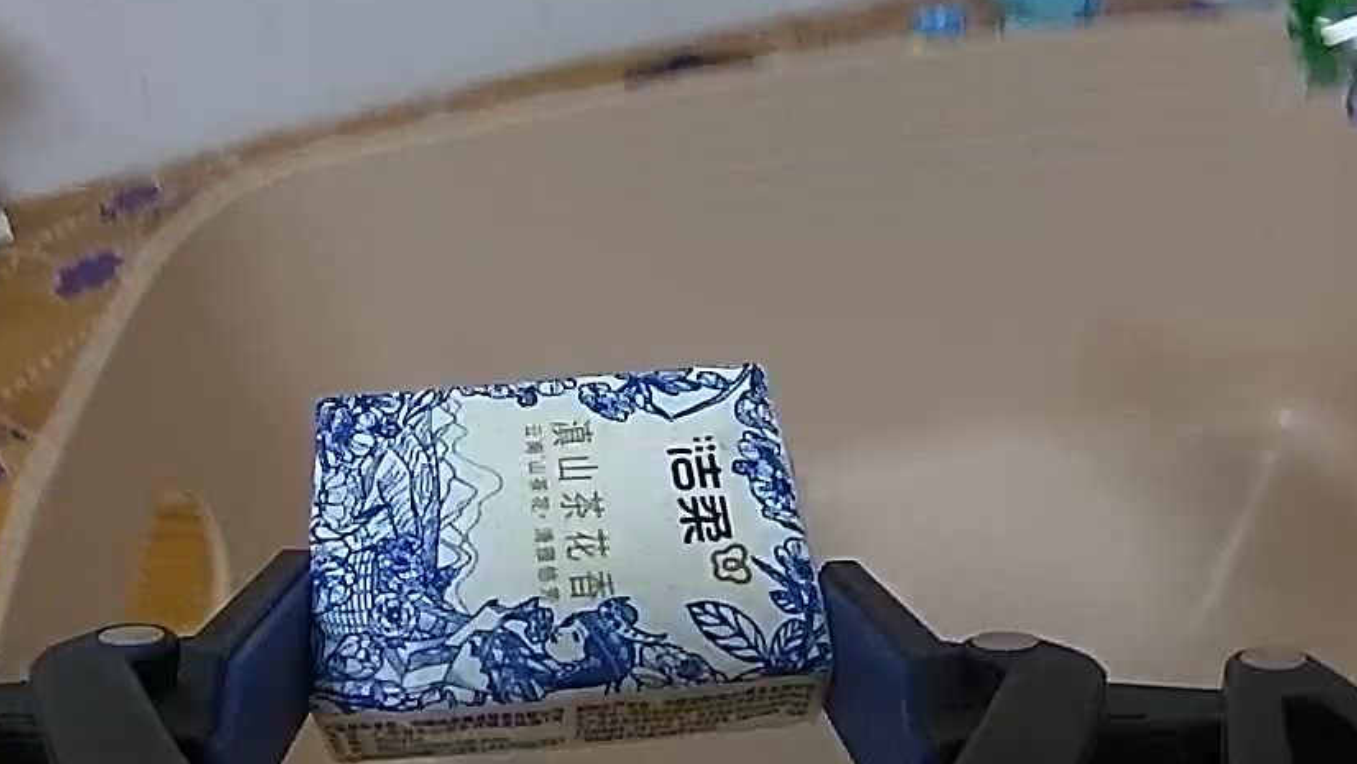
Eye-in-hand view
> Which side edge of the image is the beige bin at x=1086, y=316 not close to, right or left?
left
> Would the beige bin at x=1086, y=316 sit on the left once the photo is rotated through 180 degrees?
yes
